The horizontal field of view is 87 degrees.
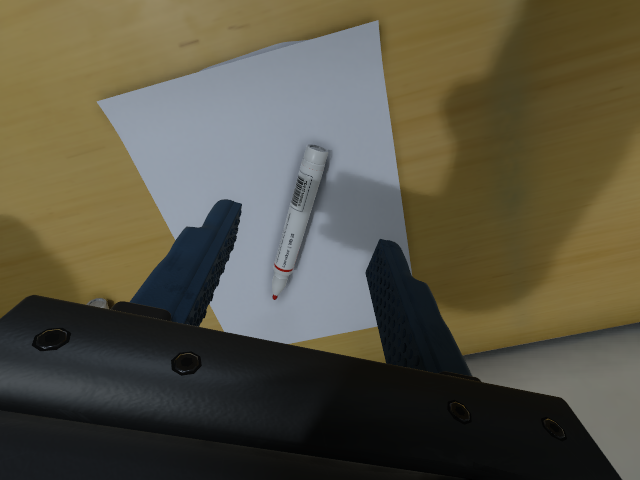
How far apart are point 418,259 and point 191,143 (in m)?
0.187

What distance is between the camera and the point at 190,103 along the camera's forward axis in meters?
0.205

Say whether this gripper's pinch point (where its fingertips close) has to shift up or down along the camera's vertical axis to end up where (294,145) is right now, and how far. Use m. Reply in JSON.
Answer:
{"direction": "up", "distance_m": 0.062}

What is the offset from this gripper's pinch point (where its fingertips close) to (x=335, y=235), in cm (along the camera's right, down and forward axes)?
(1.7, -0.3, 10.1)

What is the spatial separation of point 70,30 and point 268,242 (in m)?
0.170

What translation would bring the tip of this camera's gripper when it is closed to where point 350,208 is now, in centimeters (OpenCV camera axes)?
(2.8, -2.3, 9.1)

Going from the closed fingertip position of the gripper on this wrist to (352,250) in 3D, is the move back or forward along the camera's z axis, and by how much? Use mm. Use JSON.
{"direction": "forward", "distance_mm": 108}

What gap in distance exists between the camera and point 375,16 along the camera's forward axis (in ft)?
0.613

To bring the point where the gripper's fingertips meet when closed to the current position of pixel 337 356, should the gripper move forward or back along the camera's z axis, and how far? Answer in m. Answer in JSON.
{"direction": "back", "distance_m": 0.086}

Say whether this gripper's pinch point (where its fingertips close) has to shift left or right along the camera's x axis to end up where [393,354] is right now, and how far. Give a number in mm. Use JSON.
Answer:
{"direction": "right", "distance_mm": 30}

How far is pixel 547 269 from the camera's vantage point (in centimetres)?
27.4

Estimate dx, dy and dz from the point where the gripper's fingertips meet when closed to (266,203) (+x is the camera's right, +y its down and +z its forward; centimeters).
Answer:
(-3.3, -2.6, 8.8)

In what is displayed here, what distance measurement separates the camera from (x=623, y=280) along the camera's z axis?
11.04 inches

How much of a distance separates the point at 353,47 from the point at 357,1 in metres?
0.022

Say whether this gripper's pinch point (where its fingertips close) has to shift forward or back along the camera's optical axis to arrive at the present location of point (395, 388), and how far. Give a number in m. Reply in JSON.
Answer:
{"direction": "back", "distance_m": 0.089}

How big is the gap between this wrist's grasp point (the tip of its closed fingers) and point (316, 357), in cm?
9.1

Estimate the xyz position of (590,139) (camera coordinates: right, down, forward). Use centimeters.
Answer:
(18.0, -6.7, 22.2)

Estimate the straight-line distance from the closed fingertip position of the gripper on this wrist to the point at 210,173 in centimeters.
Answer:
11.2

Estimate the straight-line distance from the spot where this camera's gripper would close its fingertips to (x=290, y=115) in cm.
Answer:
9.9

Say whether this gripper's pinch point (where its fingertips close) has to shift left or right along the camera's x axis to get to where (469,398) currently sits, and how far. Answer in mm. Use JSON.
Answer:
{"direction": "right", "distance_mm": 36}
